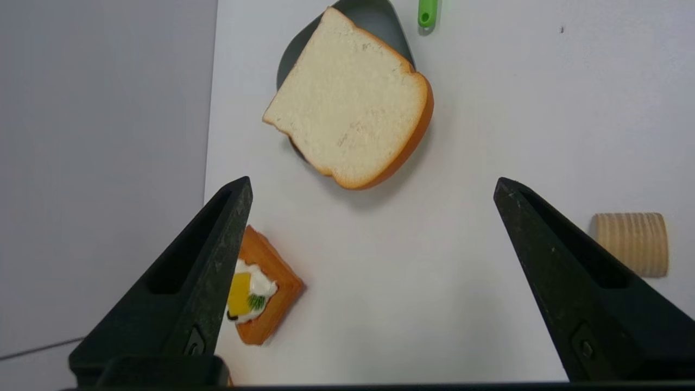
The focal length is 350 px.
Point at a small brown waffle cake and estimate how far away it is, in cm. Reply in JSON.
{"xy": [265, 288], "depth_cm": 31.4}
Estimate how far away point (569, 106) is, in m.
0.220
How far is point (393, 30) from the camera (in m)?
0.274
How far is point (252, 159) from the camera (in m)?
0.393
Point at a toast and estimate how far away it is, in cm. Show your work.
Pixel: (351, 101)
Edges: (311, 165), (392, 47)
Apparent size = sqrt((392 - 311)**2 + (165 - 47)**2) = 143 px
True size ~ 10.4 cm
Depth = focal length * true size / apparent size = 350 * 10.4 / 143 = 25.5 cm
